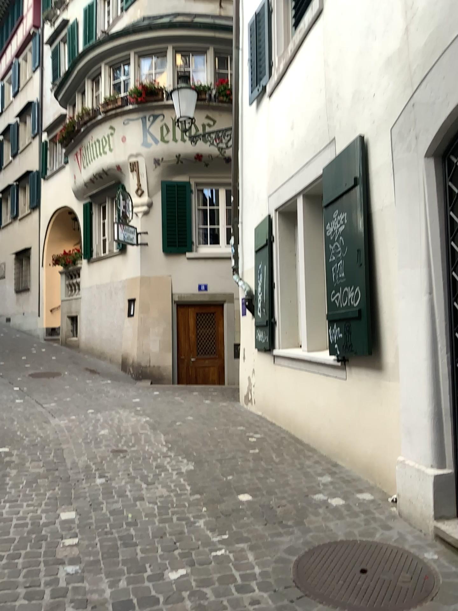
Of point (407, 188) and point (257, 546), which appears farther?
point (407, 188)

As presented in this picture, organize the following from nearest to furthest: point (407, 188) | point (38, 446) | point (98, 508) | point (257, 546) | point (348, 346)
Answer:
point (257, 546) → point (407, 188) → point (98, 508) → point (348, 346) → point (38, 446)

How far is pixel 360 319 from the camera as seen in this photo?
12.8 ft

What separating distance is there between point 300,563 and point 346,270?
88.0 inches

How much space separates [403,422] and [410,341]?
522 mm

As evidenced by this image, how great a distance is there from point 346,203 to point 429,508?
2304 millimetres

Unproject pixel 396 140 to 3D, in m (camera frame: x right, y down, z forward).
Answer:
(1.11, -1.05, 3.37)

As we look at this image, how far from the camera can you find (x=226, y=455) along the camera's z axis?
465 centimetres

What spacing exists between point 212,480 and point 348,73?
11.2 feet

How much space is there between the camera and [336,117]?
14.2ft

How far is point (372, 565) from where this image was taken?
267 cm

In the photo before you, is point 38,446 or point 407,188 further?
point 38,446

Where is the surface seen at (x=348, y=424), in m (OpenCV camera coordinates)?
(1.01, 1.05, 4.27)

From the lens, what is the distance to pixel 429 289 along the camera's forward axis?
3.01m

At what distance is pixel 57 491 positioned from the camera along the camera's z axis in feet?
12.4

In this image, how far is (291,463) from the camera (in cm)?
442

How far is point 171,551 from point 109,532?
471 millimetres

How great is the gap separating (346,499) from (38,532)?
204 cm

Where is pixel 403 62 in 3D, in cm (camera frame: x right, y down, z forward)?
(112, -151, 326)

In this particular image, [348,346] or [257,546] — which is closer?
[257,546]

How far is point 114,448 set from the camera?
4863mm

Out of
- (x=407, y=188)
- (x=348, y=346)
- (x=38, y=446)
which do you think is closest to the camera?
(x=407, y=188)

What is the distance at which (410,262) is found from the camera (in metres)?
3.18
